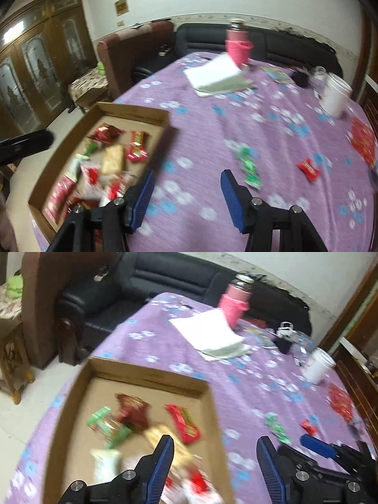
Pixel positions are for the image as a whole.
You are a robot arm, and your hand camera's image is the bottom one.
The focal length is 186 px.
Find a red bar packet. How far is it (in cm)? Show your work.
Position in the image: (185, 423)
Opposite edges: (175, 404), (193, 442)
Apparent span = √((193 - 175)² + (442 - 404)²) = 42 px
Real span ≈ 6.2 cm
Depth = focal length · real span / apparent span = 186 · 6.2 / 42 = 27.5 cm
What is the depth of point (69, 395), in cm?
18.0
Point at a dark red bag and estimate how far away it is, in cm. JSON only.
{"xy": [134, 411], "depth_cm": 21.2}
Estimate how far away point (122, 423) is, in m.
0.205
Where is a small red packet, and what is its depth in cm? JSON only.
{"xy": [309, 426], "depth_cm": 40.2}
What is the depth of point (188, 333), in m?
0.461
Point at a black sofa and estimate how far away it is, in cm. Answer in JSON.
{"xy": [162, 277], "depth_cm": 121.1}
